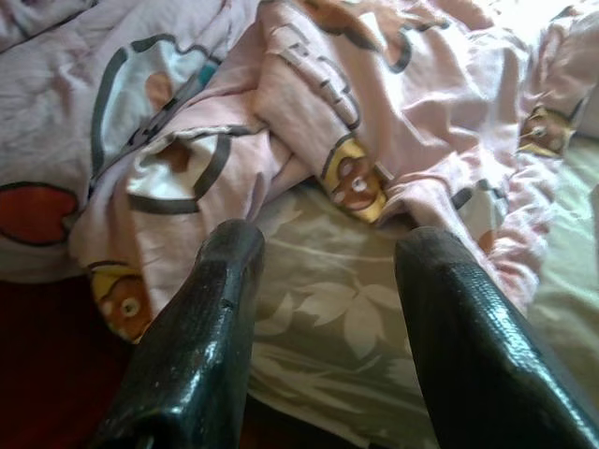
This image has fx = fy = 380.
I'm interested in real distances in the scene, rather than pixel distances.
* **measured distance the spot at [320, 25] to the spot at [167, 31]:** 143 mm.
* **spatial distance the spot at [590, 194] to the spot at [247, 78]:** 347 mm.
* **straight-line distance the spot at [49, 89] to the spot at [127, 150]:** 69 mm.
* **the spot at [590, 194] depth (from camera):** 367 mm.
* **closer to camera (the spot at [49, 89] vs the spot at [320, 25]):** The spot at [49, 89].
